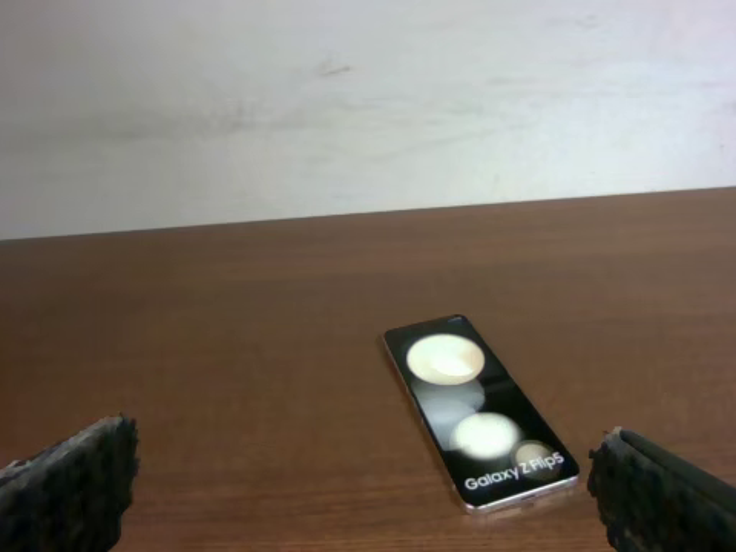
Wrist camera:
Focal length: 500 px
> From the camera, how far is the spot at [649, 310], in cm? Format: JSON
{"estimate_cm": 40.4}
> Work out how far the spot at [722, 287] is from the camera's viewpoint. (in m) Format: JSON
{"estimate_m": 0.422}
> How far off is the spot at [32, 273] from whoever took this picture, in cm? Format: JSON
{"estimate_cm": 56.1}
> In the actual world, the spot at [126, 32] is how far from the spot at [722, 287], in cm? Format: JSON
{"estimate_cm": 63.5}
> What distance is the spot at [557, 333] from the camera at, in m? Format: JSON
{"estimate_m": 0.389}
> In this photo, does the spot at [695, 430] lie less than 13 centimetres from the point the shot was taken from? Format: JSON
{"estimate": false}
